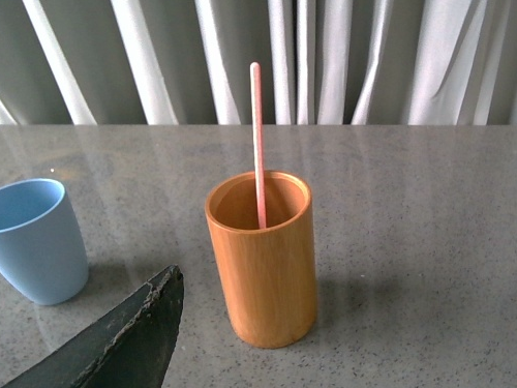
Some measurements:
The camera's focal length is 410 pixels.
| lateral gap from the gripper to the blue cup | Left: 24.6 centimetres |
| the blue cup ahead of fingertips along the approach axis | 19.6 centimetres |
